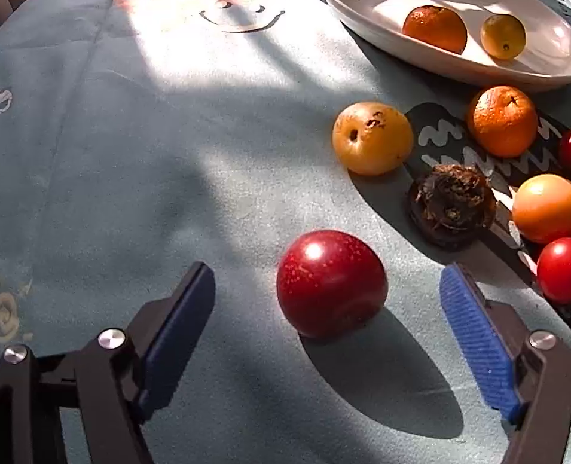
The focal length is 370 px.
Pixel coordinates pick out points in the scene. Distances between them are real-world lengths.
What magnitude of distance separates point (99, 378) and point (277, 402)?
0.248 feet

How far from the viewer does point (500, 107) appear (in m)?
0.171

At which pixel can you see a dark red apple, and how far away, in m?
[331,292], 0.117 m

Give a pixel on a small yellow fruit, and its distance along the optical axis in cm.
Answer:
(503, 36), 21.4 cm

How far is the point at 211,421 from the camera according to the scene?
12.1 centimetres

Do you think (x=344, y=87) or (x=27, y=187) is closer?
(x=27, y=187)

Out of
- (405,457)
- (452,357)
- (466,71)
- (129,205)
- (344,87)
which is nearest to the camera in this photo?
(405,457)

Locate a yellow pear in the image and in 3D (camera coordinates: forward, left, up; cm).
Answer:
[372, 138], at (15.9, -3.9, 4.2)

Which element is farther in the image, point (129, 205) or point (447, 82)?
point (447, 82)

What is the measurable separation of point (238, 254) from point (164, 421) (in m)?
0.077

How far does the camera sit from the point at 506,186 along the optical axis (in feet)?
0.585

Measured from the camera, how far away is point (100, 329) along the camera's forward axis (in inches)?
5.37

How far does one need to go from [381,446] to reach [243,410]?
0.050 m

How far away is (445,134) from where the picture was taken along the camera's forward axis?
0.195 m

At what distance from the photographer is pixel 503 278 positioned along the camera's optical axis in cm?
14.8

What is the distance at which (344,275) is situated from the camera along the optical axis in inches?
4.62

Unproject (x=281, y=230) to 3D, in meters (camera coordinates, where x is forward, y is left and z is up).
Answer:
(0.163, 0.002, 0.001)

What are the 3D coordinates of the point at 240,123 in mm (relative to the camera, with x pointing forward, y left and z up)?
(196, 26, 59)

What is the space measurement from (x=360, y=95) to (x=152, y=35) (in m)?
0.169

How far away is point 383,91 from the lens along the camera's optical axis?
216 millimetres
